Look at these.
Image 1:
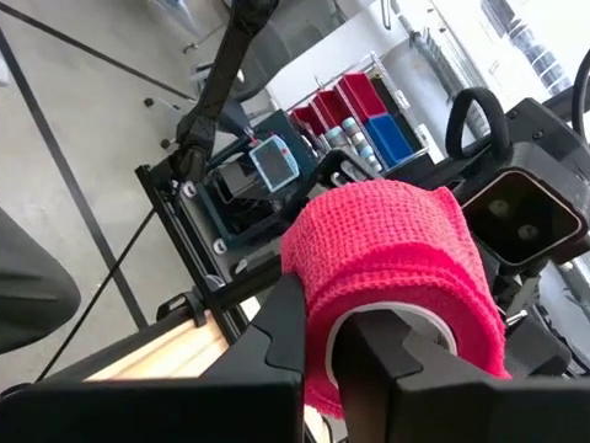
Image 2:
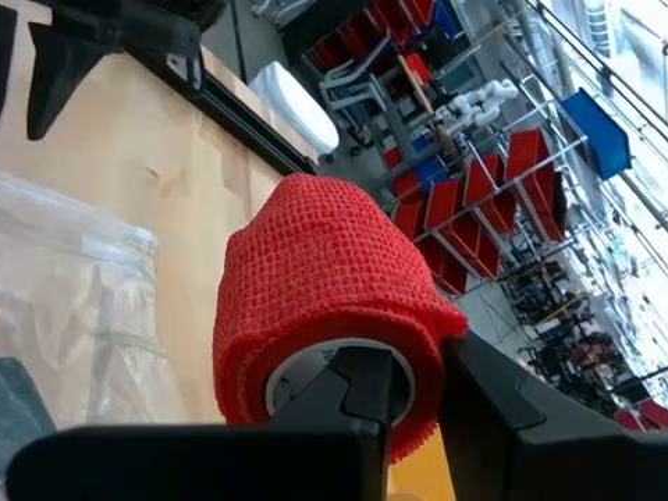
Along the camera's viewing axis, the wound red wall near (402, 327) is 0.08 m out.
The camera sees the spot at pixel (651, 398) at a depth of 3.58 m.
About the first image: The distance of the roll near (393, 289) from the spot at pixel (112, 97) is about 2.84 m.
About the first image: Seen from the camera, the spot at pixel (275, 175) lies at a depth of 2.48 m.
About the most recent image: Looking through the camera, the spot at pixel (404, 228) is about 3.25 m away.
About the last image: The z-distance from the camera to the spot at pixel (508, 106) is 3.40 m.
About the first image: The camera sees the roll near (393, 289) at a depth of 0.08 m.
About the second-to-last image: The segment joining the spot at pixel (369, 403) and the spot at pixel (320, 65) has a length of 4.77 m.
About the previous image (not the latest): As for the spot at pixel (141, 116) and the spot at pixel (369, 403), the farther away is the spot at pixel (141, 116).
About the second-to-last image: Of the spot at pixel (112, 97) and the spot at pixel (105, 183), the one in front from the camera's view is the spot at pixel (105, 183).
